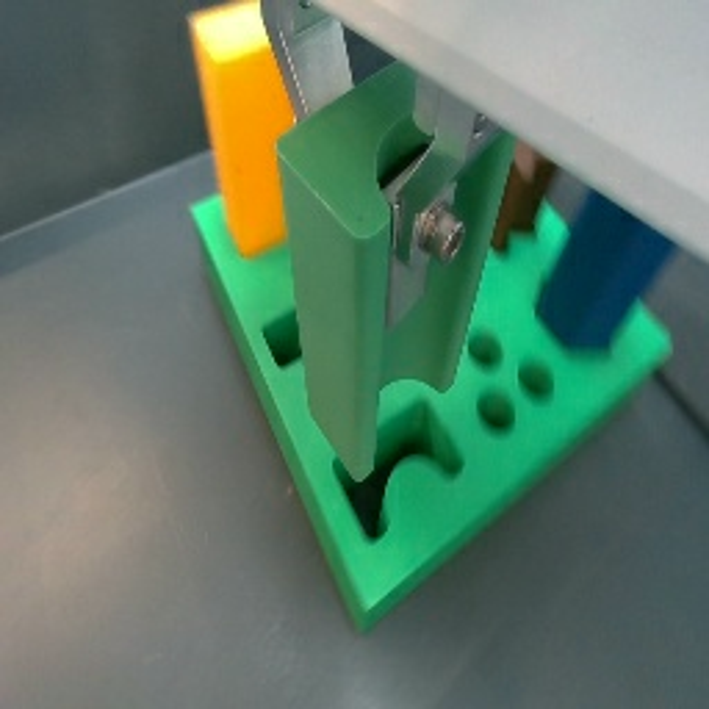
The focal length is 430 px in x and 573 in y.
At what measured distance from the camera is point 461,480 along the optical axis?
8.74 inches

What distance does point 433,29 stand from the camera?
75mm

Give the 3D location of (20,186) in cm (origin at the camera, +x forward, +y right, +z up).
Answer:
(33.8, -25.7, 9.9)

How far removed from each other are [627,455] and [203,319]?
30.5 cm

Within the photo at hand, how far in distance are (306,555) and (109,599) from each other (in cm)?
10.9

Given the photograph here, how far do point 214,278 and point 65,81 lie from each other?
0.17 m

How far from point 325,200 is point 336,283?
0.062 ft

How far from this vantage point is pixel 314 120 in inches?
4.52

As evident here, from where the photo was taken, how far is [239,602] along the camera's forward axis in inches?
9.36

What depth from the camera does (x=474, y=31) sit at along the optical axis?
2.79 inches

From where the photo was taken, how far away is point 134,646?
0.741ft

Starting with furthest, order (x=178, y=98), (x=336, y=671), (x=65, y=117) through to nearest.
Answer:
(x=178, y=98), (x=65, y=117), (x=336, y=671)

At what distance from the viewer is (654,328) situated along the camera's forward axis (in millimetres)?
272

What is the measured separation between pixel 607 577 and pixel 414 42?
0.875 ft

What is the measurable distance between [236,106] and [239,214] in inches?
2.07

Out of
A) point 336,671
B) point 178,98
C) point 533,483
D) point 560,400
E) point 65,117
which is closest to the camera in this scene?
point 336,671

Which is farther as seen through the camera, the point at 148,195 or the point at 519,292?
the point at 148,195

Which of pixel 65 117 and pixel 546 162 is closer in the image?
pixel 546 162

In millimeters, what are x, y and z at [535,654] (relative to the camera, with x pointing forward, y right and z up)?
(233, 103, -123)

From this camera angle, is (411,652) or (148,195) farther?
(148,195)

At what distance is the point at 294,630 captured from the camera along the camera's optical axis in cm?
23.3

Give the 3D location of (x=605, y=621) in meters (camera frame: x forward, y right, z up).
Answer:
(0.243, 0.147, -0.114)

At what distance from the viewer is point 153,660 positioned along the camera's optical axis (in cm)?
22.3
